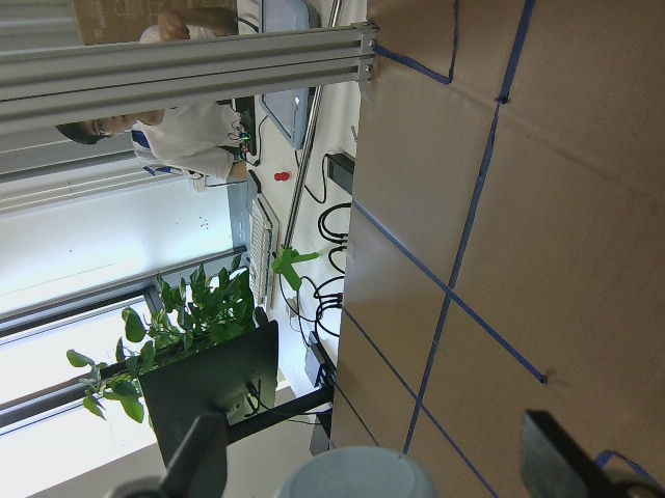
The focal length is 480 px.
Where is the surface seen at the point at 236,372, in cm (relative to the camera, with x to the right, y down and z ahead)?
(-23.0, 29.1, 113.2)

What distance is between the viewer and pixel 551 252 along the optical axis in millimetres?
462

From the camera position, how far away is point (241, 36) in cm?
52.2

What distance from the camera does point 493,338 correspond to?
57.1cm

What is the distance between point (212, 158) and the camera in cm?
168.8

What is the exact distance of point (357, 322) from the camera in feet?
2.891

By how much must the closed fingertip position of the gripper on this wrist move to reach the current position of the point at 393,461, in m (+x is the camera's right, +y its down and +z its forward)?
(0.010, 0.020, 0.017)

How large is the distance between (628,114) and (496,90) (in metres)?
0.132

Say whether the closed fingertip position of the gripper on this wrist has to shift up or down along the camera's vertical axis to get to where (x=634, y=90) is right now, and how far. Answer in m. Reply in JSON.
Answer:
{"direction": "up", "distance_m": 0.175}

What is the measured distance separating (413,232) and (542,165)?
0.232 meters

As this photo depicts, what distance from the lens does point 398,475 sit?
0.171m

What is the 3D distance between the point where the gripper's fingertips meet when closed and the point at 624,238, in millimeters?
331

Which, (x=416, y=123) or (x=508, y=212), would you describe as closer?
(x=508, y=212)

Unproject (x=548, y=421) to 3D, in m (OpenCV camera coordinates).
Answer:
(0.059, 0.048, 0.134)

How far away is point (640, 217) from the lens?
1.240ft

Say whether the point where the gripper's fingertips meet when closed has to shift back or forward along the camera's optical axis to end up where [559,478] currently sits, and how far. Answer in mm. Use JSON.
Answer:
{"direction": "back", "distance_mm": 41}

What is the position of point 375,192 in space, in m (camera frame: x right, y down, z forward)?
(0.060, -0.083, 0.705)

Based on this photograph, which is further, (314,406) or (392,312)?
(314,406)

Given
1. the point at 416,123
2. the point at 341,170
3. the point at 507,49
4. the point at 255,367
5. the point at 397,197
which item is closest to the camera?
the point at 507,49

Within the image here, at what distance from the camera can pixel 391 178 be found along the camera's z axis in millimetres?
661

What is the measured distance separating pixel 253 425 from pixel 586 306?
96.1cm

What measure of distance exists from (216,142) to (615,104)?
142.4 centimetres

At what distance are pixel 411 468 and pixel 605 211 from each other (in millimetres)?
323

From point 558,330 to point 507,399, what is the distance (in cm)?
14.0

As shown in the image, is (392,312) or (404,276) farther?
(392,312)

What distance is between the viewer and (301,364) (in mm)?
1446

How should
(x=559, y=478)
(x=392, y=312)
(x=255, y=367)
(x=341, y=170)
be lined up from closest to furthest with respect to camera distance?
(x=559, y=478) < (x=392, y=312) < (x=341, y=170) < (x=255, y=367)
